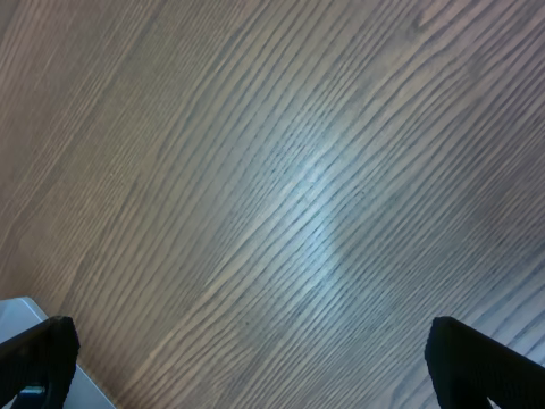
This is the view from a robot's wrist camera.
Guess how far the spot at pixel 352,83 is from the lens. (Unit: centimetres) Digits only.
28.9
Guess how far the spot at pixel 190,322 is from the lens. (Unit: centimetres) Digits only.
33.4
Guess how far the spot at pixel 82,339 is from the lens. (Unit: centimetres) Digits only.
37.2
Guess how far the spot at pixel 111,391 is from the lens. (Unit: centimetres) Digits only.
36.2
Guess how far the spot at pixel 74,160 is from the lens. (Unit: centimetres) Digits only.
37.1
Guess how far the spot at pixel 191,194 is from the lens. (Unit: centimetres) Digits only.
33.1
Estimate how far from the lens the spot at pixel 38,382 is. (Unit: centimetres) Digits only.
7.8
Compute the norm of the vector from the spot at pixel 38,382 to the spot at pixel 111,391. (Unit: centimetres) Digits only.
34.0
